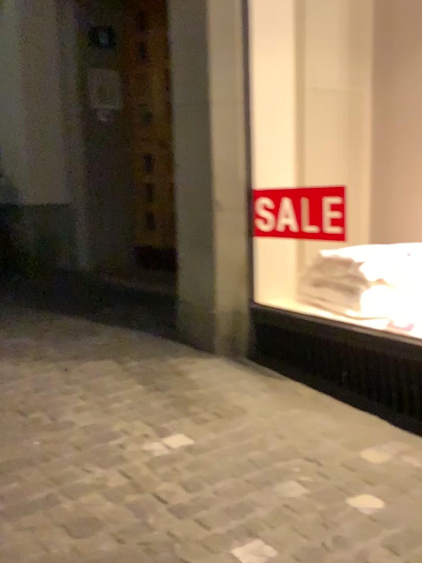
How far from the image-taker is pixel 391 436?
2925mm

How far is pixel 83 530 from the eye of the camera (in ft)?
7.46

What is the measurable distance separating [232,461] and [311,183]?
1.96 meters

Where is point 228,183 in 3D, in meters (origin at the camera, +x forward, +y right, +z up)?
(3.92, 0.09, 0.51)

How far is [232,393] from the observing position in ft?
11.0

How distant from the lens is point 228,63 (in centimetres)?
381

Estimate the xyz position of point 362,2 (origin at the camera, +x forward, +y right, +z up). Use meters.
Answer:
(4.32, 0.87, 1.60)

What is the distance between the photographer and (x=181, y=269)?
12.9 feet

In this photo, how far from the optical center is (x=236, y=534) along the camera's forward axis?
2.24m

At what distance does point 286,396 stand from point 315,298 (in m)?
0.48

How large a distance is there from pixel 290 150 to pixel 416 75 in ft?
2.75

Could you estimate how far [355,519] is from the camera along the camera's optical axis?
231 centimetres

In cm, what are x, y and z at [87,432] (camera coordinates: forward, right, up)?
(298, -48, -59)

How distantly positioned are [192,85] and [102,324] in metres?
1.57

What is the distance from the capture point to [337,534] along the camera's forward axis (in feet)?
7.32

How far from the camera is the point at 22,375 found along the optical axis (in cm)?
366
